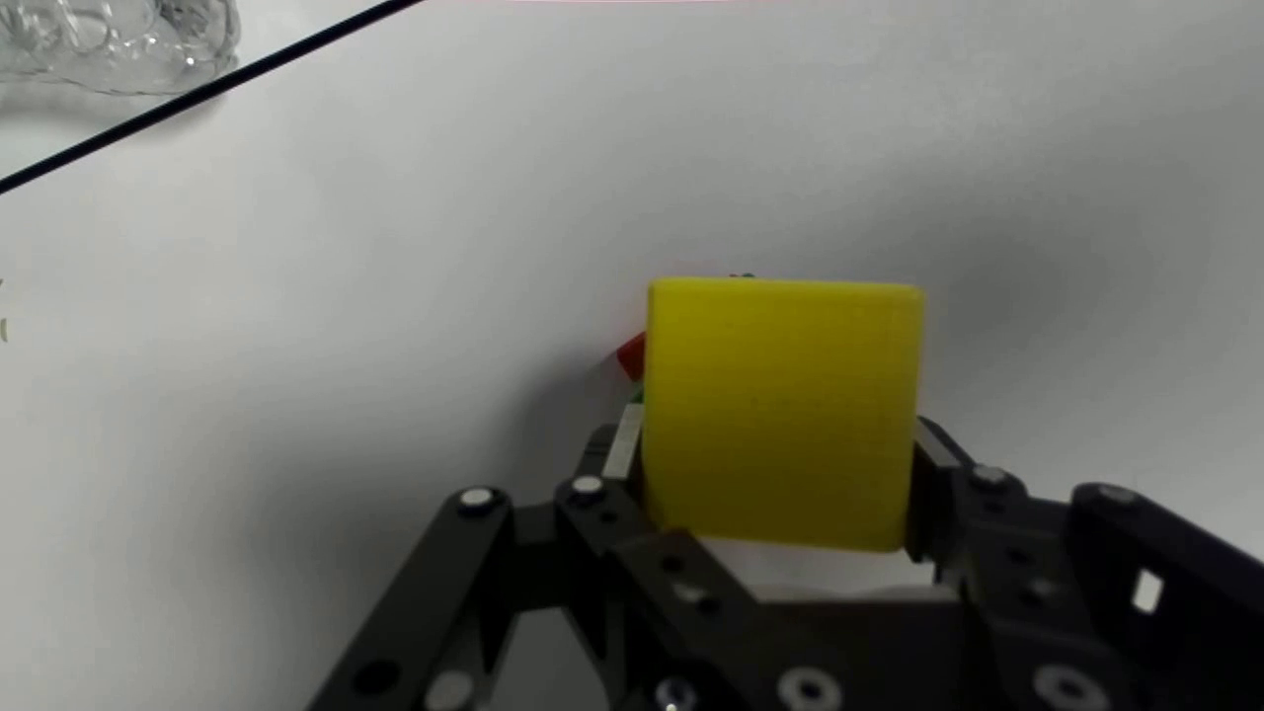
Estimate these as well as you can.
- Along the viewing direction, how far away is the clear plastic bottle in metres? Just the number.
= 0.237
